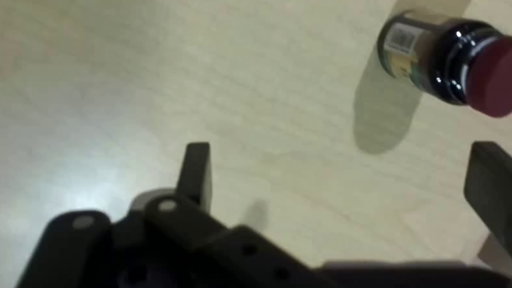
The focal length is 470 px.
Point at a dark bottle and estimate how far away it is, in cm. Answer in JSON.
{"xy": [467, 63], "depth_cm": 23.5}
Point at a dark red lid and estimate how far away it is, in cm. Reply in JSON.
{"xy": [507, 62], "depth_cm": 22.7}
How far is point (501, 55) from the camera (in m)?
0.226
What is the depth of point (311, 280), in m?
0.084
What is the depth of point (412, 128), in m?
0.337
